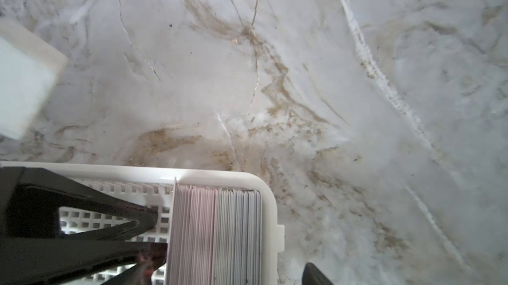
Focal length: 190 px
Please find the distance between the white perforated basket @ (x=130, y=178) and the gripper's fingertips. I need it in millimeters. approx. 85 mm
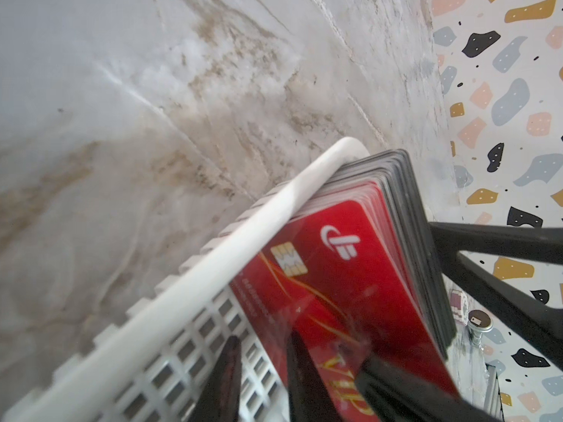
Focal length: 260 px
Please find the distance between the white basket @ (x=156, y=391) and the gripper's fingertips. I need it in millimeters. approx. 37 mm
